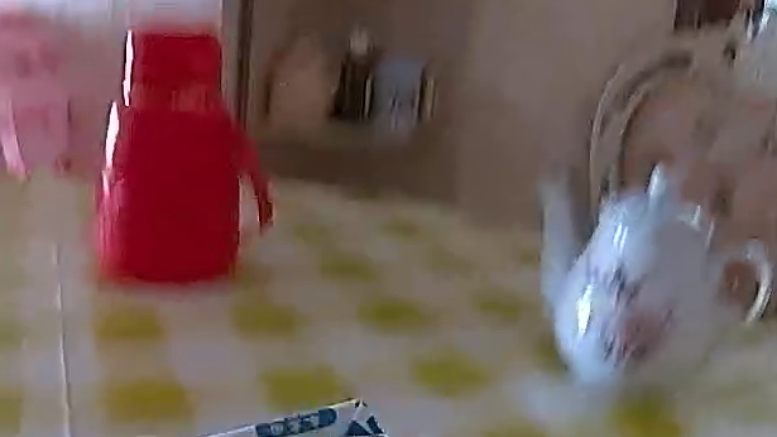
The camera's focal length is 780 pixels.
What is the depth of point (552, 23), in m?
1.33
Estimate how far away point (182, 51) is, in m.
0.65
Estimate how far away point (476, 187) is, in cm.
147.2
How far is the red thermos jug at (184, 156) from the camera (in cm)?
72.3
